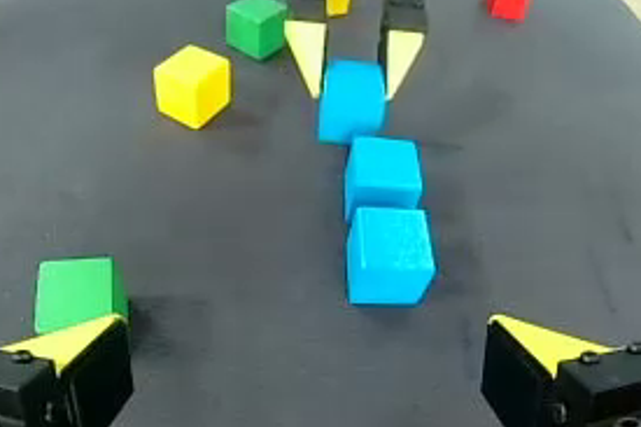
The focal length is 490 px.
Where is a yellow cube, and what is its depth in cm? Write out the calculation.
Location: (194, 80)
Opposite edges: (155, 86), (229, 86)
Span in the image = 229 - 155 = 74 px
Actual span ≈ 4.1 cm
Distance = focal length × actual span / span in the image = 490 × 4.1 / 74 = 27.1 cm
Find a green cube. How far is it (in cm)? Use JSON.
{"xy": [255, 17], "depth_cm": 30.2}
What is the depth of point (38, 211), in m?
0.211
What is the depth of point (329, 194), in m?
0.243
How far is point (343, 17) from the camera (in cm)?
37.4
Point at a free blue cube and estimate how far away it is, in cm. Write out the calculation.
Location: (353, 96)
Opposite edges: (348, 141), (356, 62)
Span in the image = √((356 - 348)² + (141 - 62)²) = 79 px
Actual span ≈ 4.0 cm
Distance = focal length × actual span / span in the image = 490 × 4.0 / 79 = 24.8 cm
